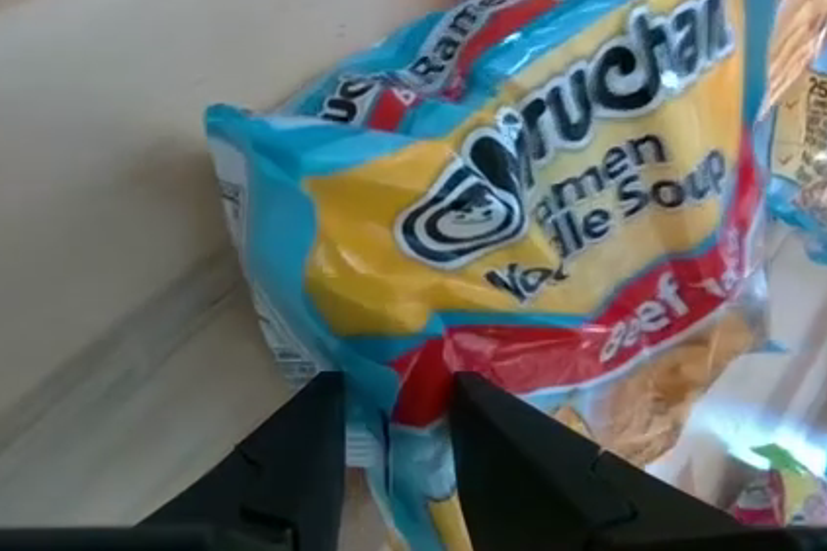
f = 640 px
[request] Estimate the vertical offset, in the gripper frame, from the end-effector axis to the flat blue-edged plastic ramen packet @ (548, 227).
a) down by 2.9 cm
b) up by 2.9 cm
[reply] b
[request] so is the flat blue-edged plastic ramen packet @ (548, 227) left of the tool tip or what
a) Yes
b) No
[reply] b
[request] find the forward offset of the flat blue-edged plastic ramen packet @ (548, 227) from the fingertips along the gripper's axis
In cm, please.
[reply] 0.7 cm.
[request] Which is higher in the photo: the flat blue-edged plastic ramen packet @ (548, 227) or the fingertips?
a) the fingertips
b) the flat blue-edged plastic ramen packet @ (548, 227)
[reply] b
